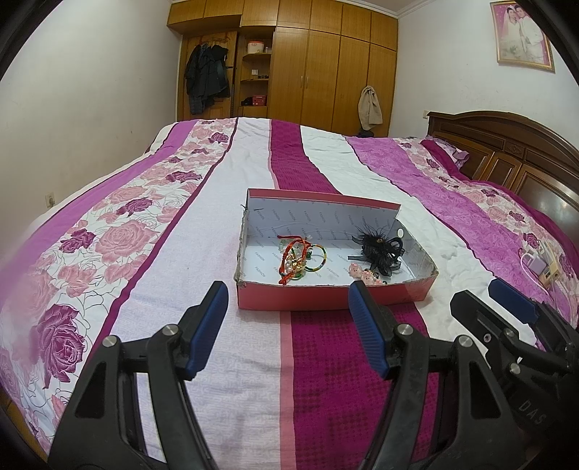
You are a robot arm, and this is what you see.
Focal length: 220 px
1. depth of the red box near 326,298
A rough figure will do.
9 inches
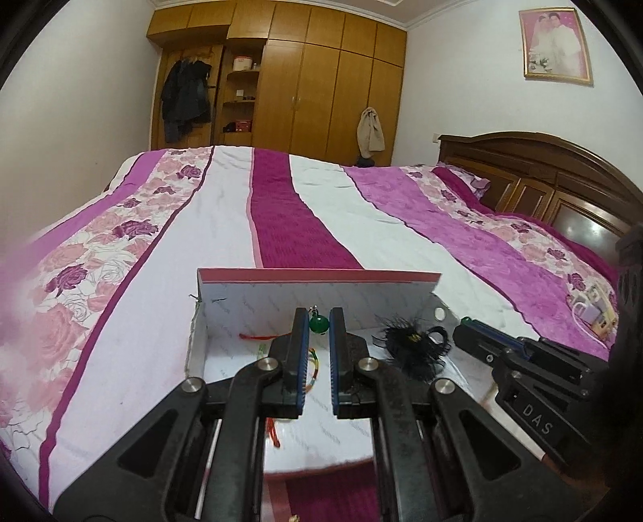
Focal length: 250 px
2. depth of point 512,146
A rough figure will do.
43 inches
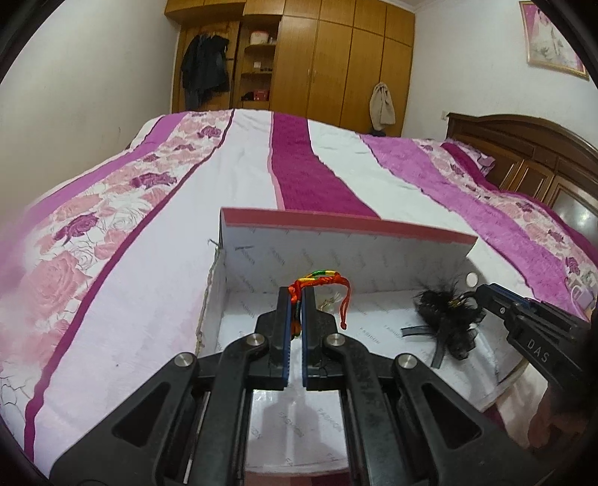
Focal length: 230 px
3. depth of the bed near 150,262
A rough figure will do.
9 inches
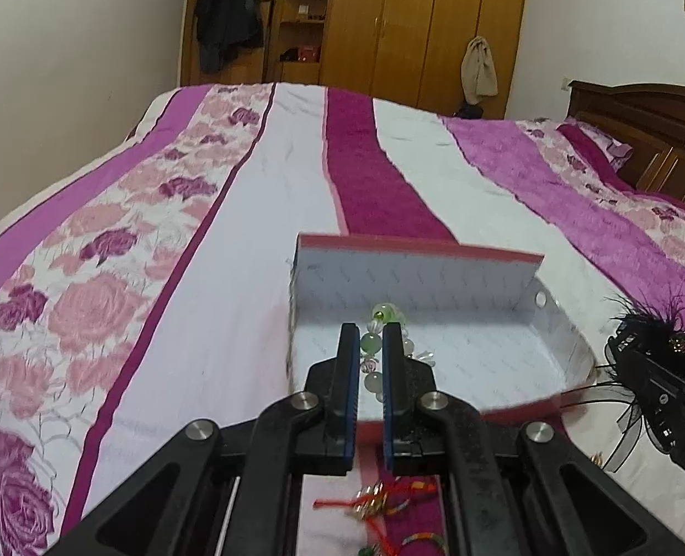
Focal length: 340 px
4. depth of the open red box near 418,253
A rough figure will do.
13 inches
